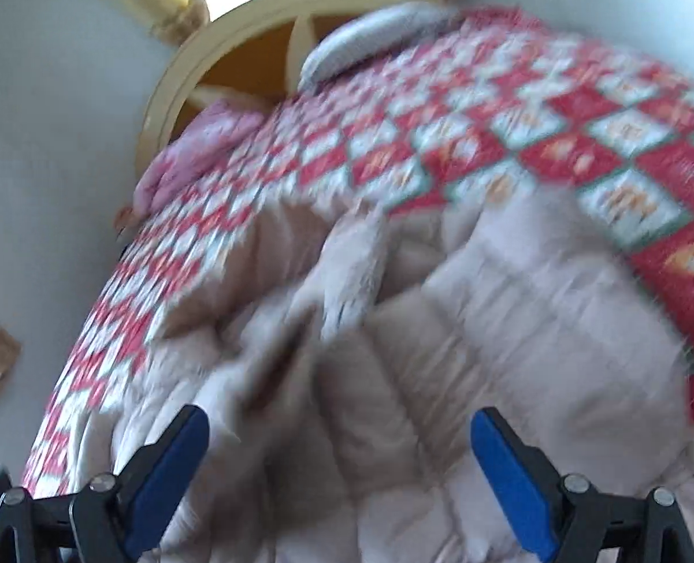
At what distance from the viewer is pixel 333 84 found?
1159 millimetres

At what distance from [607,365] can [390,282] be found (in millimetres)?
156

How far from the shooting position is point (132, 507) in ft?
0.18

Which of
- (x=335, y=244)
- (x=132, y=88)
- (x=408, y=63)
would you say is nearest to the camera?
(x=335, y=244)

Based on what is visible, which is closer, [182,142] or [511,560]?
[511,560]

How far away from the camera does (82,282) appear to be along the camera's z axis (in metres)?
1.65

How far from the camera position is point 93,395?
0.48 m

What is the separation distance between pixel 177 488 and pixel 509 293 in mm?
167

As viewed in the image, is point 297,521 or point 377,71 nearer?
point 297,521

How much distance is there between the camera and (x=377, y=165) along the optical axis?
1.531 feet

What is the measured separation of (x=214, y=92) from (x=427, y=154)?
4.685 feet

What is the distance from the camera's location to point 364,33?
1.04 meters

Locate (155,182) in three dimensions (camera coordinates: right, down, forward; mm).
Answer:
(-756, -413, 1229)

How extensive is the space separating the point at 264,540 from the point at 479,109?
54.4 centimetres

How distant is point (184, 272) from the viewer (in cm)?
57.5

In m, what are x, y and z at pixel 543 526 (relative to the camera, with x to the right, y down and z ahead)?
(0.044, 0.052, 0.054)

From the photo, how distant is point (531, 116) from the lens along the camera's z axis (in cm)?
36.1

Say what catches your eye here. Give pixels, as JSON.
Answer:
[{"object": "jacket", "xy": [433, 382]}]
